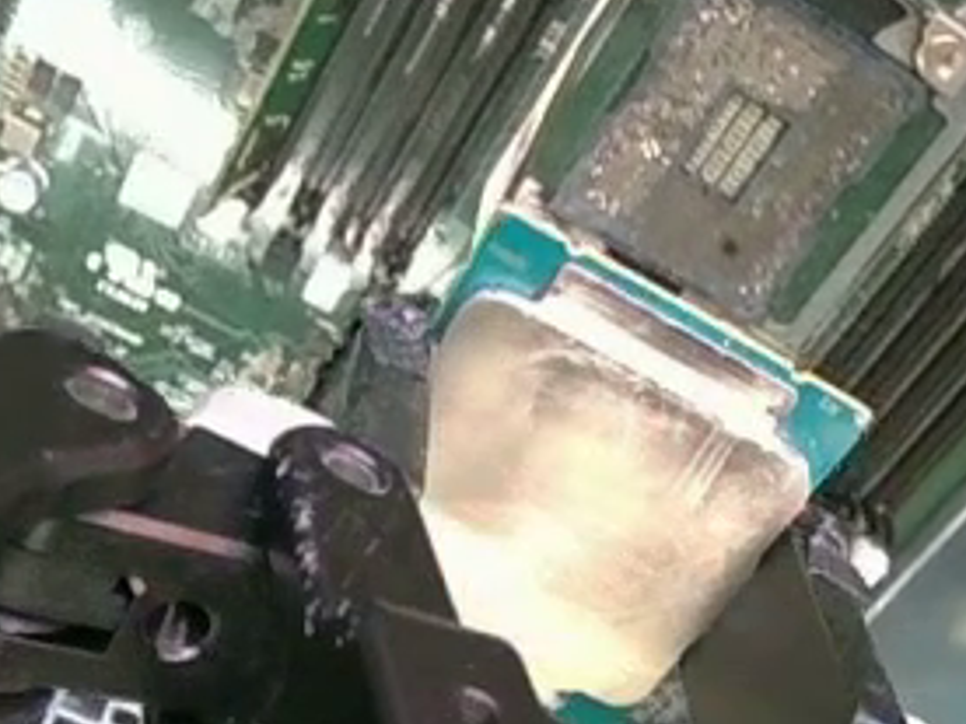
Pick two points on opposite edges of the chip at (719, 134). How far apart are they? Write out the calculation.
Real size ~ 4.7 cm
Edges: (637, 82), (831, 207)
Apparent size = sqrt((831 - 637)**2 + (207 - 82)**2) = 231 px
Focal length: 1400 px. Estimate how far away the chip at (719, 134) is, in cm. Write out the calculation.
Distance = focal length * real size / apparent size = 1400 * 4.7 / 231 = 28.5 cm
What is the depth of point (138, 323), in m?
0.301
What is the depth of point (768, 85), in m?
0.265
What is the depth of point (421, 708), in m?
0.084
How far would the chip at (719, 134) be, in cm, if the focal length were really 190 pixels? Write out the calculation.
Distance = focal length * real size / apparent size = 190 * 4.7 / 231 = 3.9 cm
